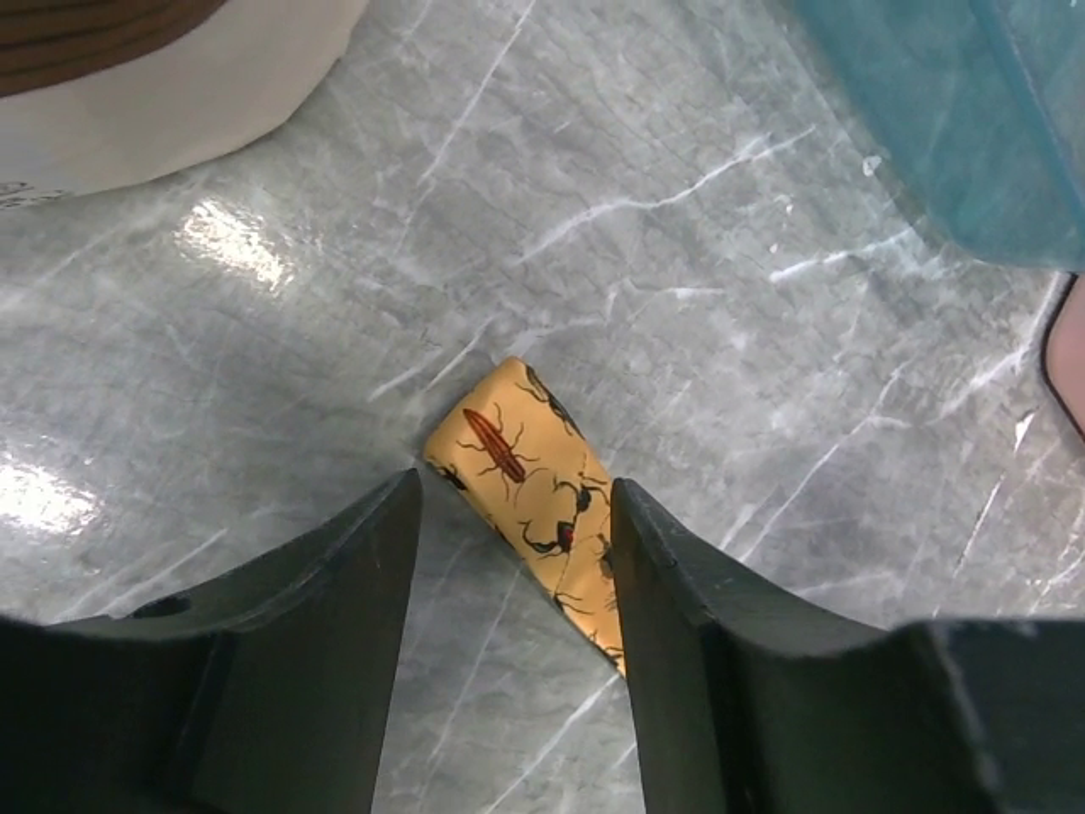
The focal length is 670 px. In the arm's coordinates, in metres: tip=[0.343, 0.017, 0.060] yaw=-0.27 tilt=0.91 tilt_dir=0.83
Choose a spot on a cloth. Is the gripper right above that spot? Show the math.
Cloth: pixel (511, 448)
Spot straight below the gripper: (472, 472)
Offset right in the image ≈ 0.011 m
Offset up in the image ≈ 0.006 m
Image right, in the arm's axes = (cos(yaw), sin(yaw)) = (cos(-0.27), sin(-0.27)) = (0.964, -0.267)
Image up, in the arm's axes = (-sin(yaw), cos(yaw)) = (0.267, 0.964)
Move = offset right × image right + offset up × image up = 0.011 × (0.964, -0.267) + 0.006 × (0.267, 0.964) = (0.012, 0.003) m
Goal = tip + move = (0.343, 0.017) + (0.012, 0.003) = (0.355, 0.020) m
Length of the move = √(0.012² + 0.003²) = 0.012 m
Lined up (within 0.02 m)? 0.012 < 0.02, so yes
